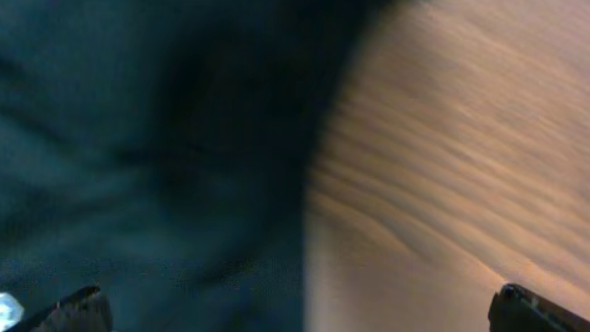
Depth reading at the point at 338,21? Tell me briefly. It's about 9.1 in away.
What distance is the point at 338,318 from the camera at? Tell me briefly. Somewhere near 8.8 in.
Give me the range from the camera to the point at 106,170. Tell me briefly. Looks like 8.3 in.
